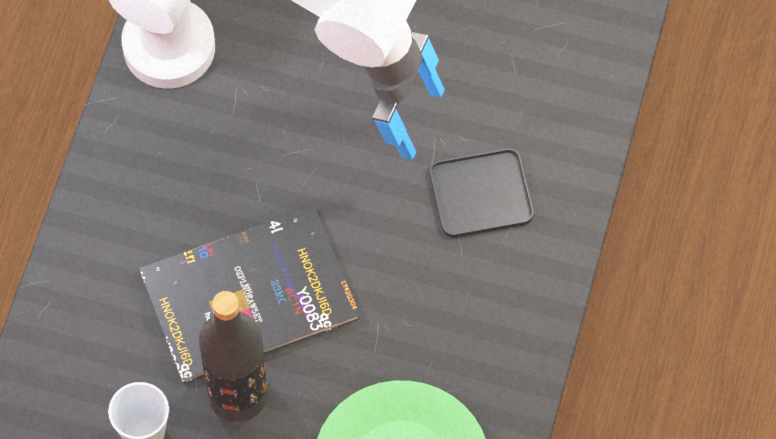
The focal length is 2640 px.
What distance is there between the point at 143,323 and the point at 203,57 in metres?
0.374

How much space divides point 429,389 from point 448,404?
31 millimetres

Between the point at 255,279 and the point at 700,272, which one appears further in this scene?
the point at 700,272

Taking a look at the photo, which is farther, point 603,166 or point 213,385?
point 603,166

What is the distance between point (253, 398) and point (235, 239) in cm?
24.5

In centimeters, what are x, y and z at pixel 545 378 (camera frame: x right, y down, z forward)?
(20.0, 20.1, 334.9)

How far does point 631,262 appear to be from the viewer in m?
4.194

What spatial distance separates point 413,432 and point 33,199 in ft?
3.738

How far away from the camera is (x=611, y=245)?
420.6 centimetres

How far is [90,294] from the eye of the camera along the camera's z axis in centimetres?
339.4

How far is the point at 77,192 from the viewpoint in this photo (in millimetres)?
3452

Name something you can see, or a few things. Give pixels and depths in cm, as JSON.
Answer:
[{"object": "book", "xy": [264, 280], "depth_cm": 338.7}, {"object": "bottle", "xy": [233, 360], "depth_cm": 314.4}]

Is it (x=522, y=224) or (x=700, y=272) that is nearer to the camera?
(x=522, y=224)

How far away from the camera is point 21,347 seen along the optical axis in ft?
11.035

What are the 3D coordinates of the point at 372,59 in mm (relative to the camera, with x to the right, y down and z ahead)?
(-18, -192, 3169)

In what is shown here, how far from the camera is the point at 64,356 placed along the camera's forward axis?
3.358m

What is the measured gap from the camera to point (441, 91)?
11.151 feet

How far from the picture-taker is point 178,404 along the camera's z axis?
3332mm
